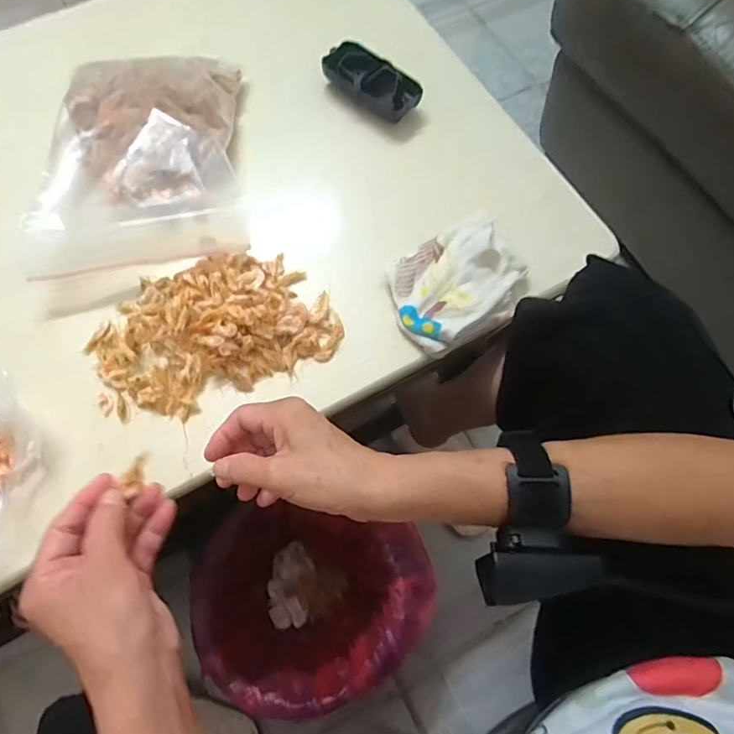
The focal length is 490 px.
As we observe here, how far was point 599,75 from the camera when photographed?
88.7cm

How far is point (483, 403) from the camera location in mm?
552

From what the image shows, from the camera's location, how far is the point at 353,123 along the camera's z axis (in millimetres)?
555

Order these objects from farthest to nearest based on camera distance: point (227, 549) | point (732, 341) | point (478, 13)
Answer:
point (478, 13), point (732, 341), point (227, 549)

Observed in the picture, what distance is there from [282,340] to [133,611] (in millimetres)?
240

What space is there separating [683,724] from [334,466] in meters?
0.270

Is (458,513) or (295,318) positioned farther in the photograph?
(295,318)

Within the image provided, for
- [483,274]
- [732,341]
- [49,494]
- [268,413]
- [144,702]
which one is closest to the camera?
[144,702]

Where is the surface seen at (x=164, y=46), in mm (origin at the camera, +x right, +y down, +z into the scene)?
(-280, -436, 659)

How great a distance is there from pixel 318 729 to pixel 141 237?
715 mm

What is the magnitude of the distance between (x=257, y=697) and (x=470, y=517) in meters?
0.412

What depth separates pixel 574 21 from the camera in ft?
2.868

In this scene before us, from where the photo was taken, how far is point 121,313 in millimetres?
440

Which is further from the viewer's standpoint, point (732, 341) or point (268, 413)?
point (732, 341)

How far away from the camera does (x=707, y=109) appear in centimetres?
73.6

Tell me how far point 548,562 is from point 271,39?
2.280 ft

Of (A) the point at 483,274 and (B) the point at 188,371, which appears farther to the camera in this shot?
(A) the point at 483,274

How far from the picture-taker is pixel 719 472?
29.6 centimetres

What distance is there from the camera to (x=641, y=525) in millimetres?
300

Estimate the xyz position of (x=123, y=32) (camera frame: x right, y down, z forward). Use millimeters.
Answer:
(-329, -446, 642)

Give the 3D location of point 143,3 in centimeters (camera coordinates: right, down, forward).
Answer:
(-29.8, -47.7, 63.5)

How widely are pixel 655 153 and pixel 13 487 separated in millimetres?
1011

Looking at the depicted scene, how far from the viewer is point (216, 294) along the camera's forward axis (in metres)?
0.440
